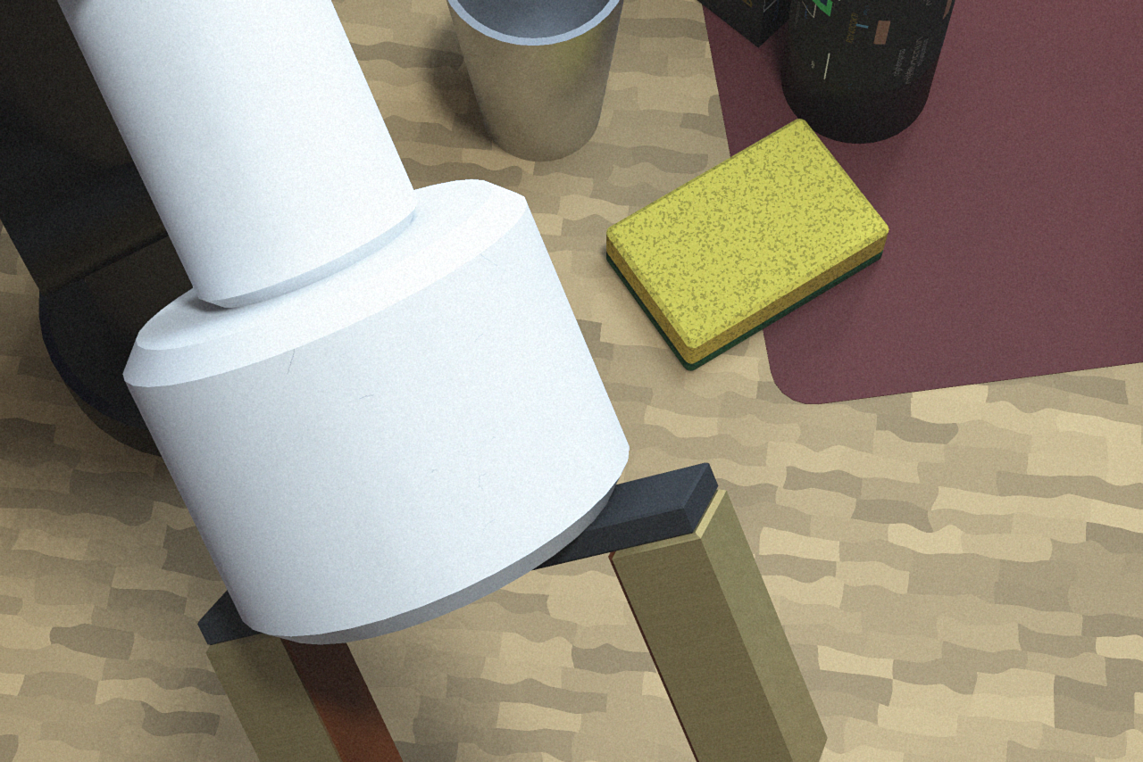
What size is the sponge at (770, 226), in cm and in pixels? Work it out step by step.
Physical span ≈ 9.4 cm
Edges: (639, 306), (851, 179)
Apparent span = √((851 - 639)² + (306 - 179)²) = 247 px
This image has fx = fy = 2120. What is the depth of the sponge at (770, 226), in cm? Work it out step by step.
Depth = focal length · physical span / apparent span = 2120 · 9.4 / 247 = 80.7 cm
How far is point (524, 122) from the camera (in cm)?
80.7
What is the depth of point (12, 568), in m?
0.777
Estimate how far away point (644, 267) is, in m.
0.795
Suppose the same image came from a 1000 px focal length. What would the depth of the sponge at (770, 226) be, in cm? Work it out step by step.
Depth = focal length · physical span / apparent span = 1000 · 9.4 / 247 = 38.1 cm
